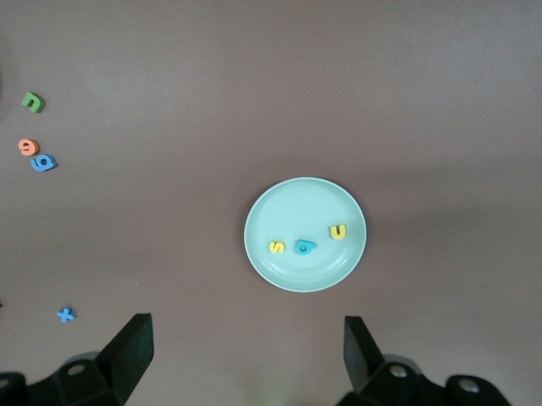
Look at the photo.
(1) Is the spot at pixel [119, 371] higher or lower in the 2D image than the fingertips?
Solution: lower
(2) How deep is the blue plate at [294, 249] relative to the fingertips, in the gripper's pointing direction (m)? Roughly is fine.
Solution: 0.39 m
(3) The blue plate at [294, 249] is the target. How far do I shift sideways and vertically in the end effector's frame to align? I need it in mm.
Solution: right by 51 mm and down by 62 mm
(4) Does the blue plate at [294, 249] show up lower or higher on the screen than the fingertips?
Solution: higher
